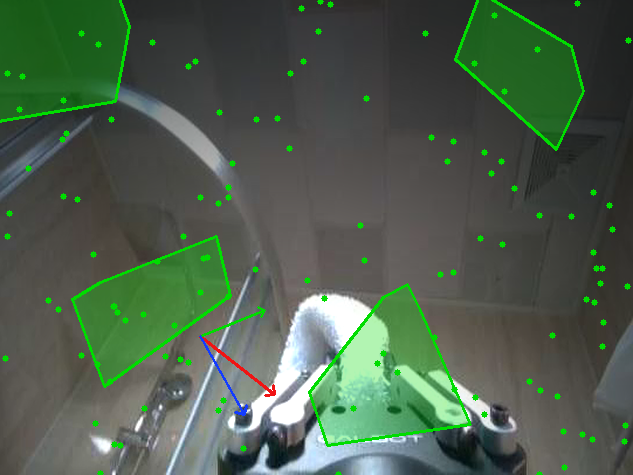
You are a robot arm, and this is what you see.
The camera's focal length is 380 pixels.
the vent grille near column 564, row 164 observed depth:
1.25 m.
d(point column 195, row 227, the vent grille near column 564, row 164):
1.48 m.
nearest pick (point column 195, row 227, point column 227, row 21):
Point column 227, row 21.
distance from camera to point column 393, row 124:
1.33 m.
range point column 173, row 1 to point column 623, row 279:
1.65 m.
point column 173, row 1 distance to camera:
1.32 m.
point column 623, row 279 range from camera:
1.18 m.
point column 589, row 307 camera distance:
1.40 m.
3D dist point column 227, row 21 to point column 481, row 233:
1.09 m.
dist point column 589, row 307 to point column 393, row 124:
0.92 m.
